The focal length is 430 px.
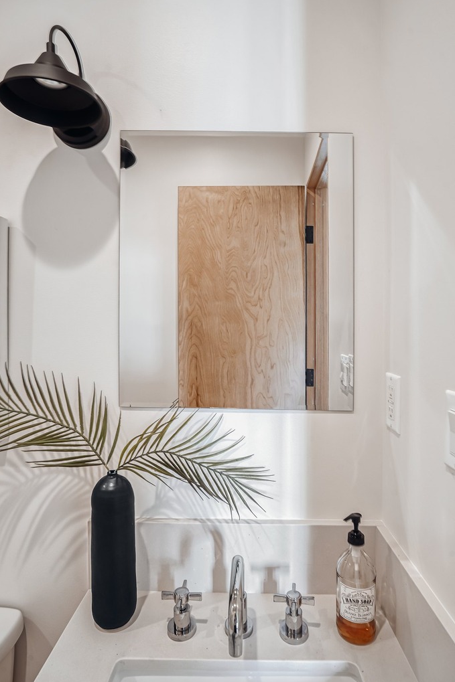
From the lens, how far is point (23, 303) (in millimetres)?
1013

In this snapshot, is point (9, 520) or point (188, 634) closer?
point (188, 634)

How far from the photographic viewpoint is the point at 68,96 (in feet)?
2.88

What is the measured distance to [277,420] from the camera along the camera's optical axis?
0.98 metres

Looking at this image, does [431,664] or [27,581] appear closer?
[431,664]

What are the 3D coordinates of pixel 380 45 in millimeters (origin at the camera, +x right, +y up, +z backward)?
(349, 677, -951)

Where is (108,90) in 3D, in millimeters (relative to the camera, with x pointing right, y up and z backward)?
(-274, 581, -983)

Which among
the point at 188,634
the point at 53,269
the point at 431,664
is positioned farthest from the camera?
the point at 53,269

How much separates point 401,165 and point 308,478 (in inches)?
27.8

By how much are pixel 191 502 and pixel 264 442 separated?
22 cm

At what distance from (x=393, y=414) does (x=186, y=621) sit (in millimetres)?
589

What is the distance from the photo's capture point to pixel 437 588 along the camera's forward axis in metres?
0.70

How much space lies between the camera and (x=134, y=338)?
39.1 inches

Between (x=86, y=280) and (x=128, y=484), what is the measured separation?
470mm

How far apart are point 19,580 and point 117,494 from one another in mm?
418

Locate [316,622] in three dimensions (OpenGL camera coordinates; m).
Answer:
(0.18, -0.57, -0.88)

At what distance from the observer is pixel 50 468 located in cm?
102

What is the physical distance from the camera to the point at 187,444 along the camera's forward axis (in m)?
1.00

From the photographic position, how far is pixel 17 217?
3.30 feet

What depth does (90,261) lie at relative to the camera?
1005 millimetres

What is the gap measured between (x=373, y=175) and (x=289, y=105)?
25 centimetres

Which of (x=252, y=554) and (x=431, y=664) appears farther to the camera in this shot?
(x=252, y=554)

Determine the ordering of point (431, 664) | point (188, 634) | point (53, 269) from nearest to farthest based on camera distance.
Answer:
point (431, 664) → point (188, 634) → point (53, 269)
